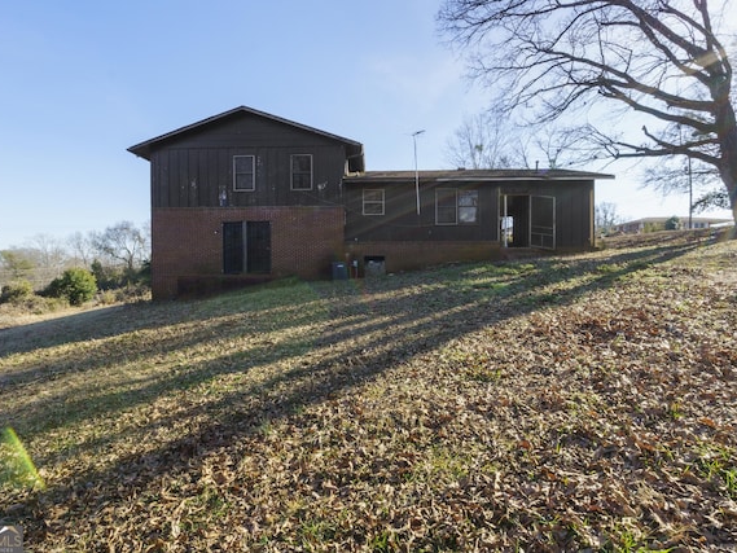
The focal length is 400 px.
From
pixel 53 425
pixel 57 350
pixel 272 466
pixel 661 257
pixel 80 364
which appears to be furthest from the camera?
pixel 661 257

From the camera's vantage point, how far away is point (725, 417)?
11.2 ft

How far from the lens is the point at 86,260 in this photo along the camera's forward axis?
148 feet

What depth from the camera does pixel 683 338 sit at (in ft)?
17.2

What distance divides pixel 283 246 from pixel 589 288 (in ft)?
34.2

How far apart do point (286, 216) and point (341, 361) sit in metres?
10.5

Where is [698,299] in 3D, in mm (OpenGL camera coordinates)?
(5375, -379, -6768)

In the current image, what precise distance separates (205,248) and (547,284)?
1195cm

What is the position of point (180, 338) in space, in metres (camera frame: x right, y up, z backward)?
(-3.93, -1.29, -8.27)

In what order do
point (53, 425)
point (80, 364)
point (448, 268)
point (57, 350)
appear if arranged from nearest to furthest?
point (53, 425) < point (80, 364) < point (57, 350) < point (448, 268)

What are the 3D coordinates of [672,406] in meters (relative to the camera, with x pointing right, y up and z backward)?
(2.67, -1.14, -3.64)

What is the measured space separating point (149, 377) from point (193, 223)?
10.5 m

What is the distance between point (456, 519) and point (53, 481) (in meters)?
3.39

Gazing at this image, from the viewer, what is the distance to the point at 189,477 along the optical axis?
10.6ft

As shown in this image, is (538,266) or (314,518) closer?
(314,518)

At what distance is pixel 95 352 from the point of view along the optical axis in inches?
312

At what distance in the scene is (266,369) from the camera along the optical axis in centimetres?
575

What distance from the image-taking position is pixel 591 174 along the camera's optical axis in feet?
52.8

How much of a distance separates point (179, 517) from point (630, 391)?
4.09 m

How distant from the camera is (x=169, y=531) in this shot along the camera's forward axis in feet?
8.84

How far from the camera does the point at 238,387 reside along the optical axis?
5.12 metres

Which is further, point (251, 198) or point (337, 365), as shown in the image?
point (251, 198)

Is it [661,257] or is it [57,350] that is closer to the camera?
[57,350]
